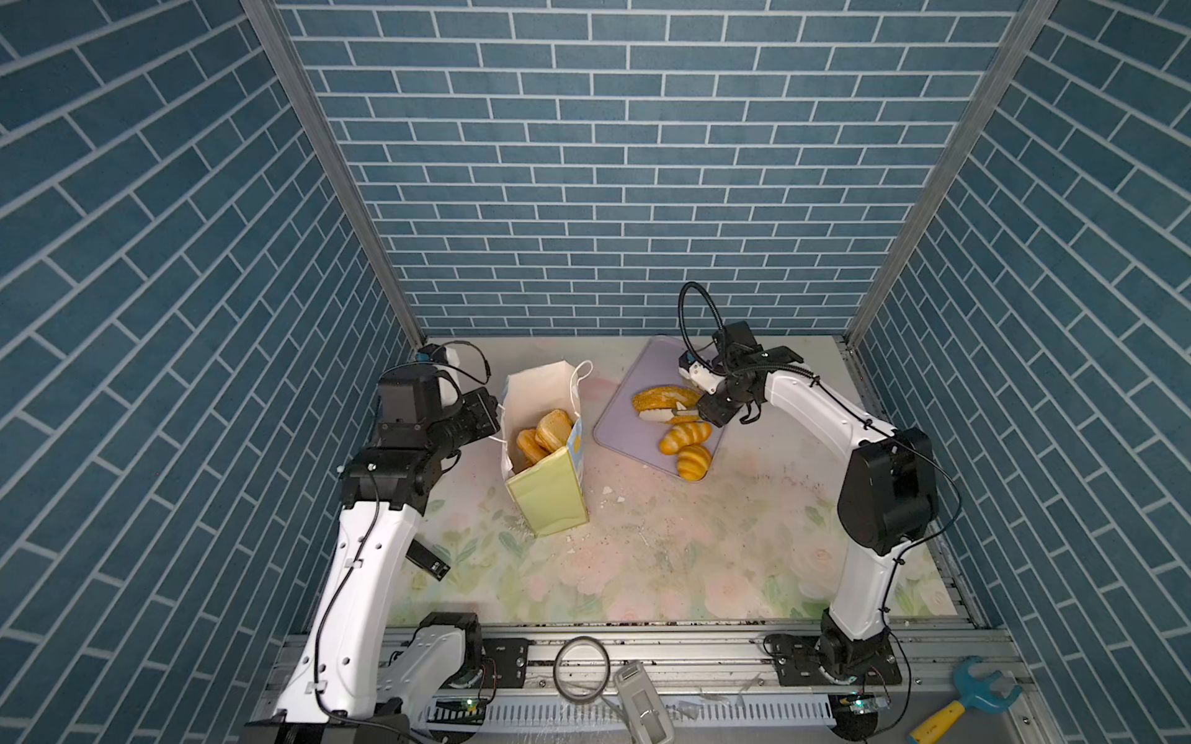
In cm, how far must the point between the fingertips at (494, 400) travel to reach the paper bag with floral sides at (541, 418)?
13.2
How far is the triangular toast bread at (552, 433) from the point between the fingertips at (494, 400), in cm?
13.4
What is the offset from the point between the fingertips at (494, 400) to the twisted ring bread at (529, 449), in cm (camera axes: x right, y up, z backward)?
3.7, -9.5, -9.6
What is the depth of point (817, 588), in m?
0.84
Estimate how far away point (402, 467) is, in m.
0.48
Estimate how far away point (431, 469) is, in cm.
51.0
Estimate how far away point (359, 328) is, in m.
1.02
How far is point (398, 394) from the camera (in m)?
0.51
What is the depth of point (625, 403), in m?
1.11
